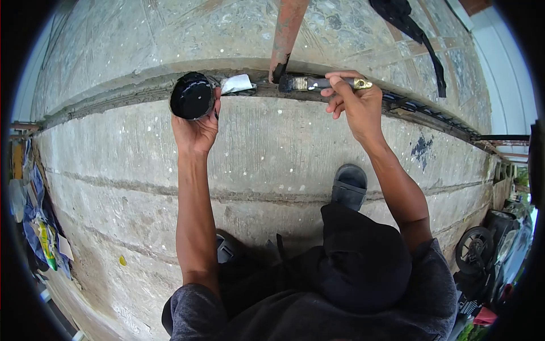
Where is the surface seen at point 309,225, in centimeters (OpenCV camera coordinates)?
(11.9, 20.9, 57.4)

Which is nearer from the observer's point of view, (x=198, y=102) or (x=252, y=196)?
(x=198, y=102)

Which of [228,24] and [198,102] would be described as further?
[228,24]

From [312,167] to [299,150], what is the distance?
68mm

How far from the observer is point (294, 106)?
490 millimetres

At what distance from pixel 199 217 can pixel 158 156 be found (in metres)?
0.34

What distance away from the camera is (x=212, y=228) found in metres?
0.30

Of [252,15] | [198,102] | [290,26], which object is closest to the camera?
[290,26]

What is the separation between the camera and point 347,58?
0.45 meters

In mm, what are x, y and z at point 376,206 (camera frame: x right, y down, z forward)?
(394, 164, 584)

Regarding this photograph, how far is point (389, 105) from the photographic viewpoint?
23.74 inches

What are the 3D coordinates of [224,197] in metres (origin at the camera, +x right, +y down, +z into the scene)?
(-0.163, 0.104, 0.535)

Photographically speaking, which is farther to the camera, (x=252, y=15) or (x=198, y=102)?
(x=252, y=15)

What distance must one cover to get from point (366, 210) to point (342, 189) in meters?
0.19

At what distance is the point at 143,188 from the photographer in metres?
0.50

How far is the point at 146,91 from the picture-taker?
0.50 m

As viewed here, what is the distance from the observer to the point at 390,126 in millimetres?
523

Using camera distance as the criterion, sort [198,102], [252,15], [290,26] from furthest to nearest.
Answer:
[252,15] → [198,102] → [290,26]

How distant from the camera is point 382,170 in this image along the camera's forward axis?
0.27 meters

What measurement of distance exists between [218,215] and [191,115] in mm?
360

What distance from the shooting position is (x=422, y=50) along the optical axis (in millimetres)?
420

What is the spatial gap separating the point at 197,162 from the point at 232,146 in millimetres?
216

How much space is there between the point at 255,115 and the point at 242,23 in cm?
30.3
